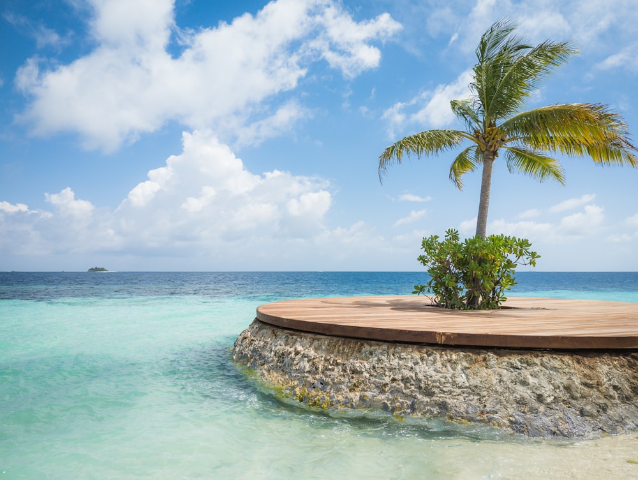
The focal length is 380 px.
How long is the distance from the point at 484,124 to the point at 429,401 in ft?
18.8

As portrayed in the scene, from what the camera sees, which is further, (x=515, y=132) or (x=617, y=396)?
(x=515, y=132)

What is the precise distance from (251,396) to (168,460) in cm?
131

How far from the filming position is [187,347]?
6750 millimetres

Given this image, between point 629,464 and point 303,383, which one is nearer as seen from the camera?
point 629,464

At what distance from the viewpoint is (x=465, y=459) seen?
2.58 m

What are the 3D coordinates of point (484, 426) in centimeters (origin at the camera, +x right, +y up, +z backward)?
(129, -145, -298)

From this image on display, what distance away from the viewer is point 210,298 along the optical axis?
1995cm

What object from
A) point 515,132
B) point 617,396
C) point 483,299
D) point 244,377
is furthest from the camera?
point 515,132

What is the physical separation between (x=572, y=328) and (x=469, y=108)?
17.7 feet

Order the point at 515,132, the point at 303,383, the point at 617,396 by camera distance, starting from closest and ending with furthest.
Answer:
the point at 617,396 < the point at 303,383 < the point at 515,132

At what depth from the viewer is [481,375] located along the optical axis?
314cm

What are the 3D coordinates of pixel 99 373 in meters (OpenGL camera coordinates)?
(-2.92, -1.78, -5.10)

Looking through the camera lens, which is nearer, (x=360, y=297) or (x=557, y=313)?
(x=557, y=313)

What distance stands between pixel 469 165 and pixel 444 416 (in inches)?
298

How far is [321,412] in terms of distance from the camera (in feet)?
11.5

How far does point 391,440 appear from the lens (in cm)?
292

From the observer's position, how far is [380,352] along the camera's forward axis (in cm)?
352

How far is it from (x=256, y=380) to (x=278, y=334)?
57cm

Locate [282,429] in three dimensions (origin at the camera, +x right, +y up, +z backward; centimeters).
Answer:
(-31, -159, -321)

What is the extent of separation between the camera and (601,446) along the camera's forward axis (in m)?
2.69

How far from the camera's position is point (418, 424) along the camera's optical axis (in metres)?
3.11

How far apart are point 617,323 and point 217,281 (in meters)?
49.5
